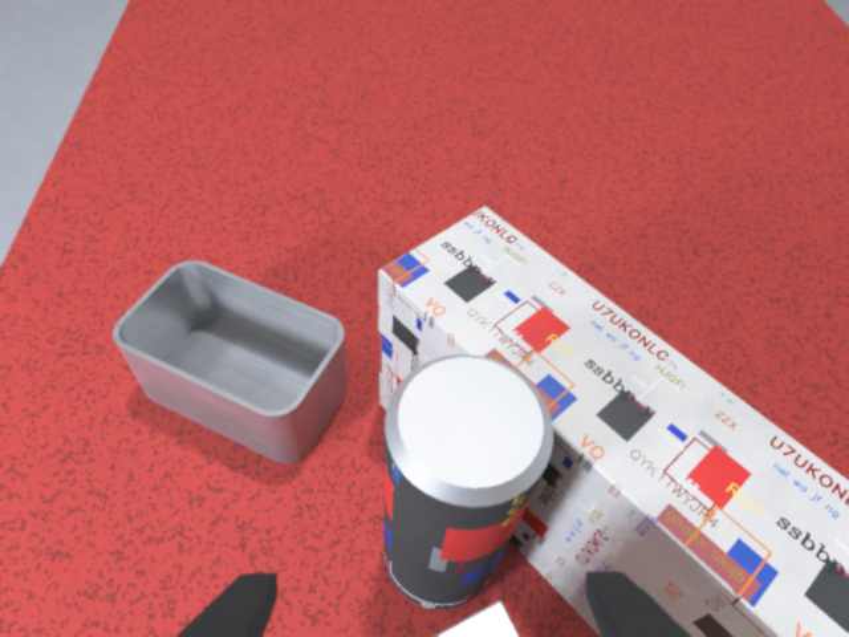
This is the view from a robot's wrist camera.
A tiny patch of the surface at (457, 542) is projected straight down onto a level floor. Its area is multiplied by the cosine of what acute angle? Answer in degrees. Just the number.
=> 90
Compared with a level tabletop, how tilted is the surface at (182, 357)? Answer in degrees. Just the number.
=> 0
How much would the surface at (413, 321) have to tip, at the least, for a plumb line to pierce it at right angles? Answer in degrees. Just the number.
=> 90
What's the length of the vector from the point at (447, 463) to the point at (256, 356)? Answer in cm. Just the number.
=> 20.4
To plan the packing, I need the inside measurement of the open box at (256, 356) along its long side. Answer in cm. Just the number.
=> 10.0
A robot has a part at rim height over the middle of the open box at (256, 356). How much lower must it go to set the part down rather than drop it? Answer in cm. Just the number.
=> 4.8
